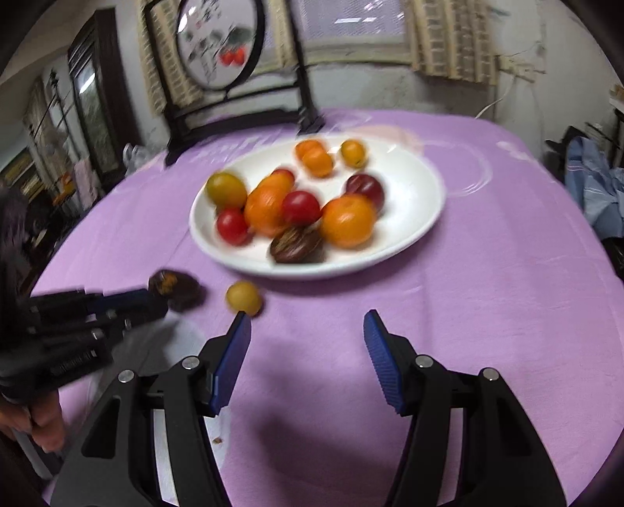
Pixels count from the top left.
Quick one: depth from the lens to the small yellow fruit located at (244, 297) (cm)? around 15.7cm
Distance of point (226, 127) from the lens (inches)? around 17.8in
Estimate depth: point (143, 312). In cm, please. around 13.1cm
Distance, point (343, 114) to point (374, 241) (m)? around 0.405m
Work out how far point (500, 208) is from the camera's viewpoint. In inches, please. around 7.5in
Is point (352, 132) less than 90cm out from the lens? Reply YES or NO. YES
